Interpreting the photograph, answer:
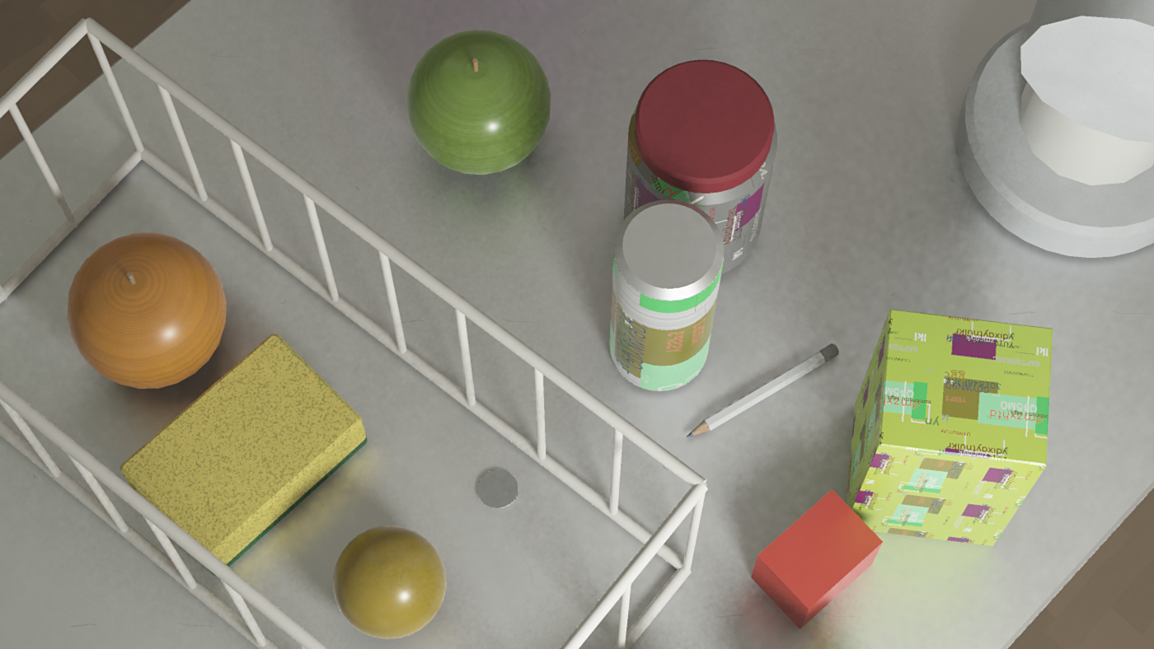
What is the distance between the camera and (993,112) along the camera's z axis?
1.152 meters

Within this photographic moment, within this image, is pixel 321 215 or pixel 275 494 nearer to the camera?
pixel 275 494

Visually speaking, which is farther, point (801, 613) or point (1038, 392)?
point (801, 613)

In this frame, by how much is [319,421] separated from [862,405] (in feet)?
0.913

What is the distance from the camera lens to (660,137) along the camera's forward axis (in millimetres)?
1050

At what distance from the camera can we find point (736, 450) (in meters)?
1.116

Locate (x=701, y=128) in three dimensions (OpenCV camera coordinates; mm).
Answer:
(62, -98, 1052)

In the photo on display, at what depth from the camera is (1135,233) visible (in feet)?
3.705

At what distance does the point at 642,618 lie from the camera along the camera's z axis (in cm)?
107.4

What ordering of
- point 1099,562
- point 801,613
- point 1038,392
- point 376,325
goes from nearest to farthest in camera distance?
point 1038,392 < point 801,613 < point 376,325 < point 1099,562

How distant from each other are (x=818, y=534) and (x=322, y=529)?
257 mm

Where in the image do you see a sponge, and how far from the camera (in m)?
[246,450], 1.079 m

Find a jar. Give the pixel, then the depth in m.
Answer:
(705,149), 1.047 m

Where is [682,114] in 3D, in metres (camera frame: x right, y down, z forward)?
(0.053, -0.105, 1.054)

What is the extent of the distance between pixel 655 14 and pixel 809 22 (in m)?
0.088

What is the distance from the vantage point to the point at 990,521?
105.9cm

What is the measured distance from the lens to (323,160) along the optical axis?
1.179 meters

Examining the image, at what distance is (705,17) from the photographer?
1214 mm

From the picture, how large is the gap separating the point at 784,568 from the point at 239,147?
34.0cm
